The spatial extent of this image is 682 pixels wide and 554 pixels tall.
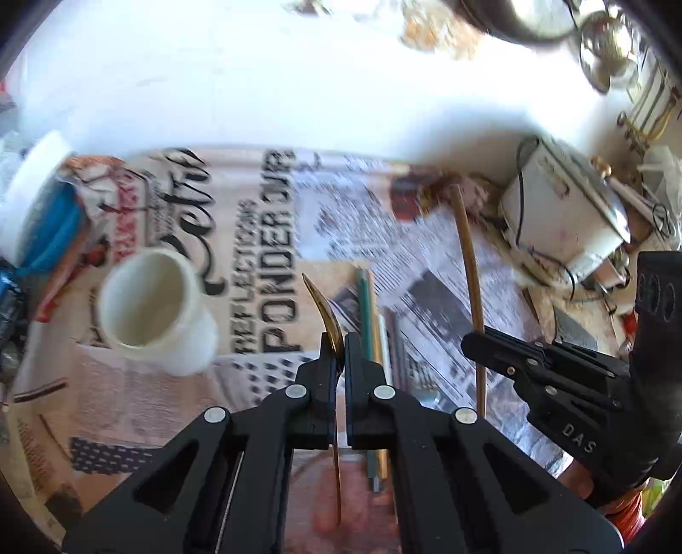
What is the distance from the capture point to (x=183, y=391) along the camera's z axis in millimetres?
201

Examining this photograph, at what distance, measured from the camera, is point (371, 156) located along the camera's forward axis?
0.384 meters

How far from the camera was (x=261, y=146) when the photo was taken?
1.109 ft

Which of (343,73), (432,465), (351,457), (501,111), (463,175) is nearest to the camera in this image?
(432,465)

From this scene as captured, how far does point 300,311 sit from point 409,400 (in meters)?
0.213

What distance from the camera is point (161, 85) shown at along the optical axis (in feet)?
0.687

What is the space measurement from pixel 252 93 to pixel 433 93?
0.256 metres

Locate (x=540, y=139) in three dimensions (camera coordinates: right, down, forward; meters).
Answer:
(0.357, -0.242, 0.321)

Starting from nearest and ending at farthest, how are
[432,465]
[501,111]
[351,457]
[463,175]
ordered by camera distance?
1. [432,465]
2. [351,457]
3. [501,111]
4. [463,175]

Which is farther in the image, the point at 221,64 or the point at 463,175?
the point at 463,175

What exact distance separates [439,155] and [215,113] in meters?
0.368

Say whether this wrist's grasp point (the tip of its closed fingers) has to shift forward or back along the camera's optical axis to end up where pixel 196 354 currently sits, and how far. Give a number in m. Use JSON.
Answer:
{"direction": "forward", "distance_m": 0.061}

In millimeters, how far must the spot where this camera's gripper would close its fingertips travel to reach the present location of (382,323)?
167

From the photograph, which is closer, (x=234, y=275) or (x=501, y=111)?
(x=234, y=275)

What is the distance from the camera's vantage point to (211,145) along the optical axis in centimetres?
31.4

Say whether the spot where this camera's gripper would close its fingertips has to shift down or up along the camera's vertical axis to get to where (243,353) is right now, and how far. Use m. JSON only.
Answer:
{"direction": "down", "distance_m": 0.044}

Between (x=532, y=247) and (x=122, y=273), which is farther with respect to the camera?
(x=532, y=247)

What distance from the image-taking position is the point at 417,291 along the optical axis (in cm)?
32.4

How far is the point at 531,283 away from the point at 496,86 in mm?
352

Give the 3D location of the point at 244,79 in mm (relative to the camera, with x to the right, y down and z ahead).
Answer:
(-124, -247, 247)

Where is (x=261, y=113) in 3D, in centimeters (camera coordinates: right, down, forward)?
(-10.9, -21.9, 29.5)

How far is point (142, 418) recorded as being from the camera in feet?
0.561

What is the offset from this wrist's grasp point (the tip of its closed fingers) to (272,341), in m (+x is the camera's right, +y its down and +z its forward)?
(-0.070, 0.033, 0.122)

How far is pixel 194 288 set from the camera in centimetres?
16.7

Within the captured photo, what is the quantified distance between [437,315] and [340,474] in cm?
21.7

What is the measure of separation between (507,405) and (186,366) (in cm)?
37.4

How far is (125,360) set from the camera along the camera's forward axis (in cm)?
19.5
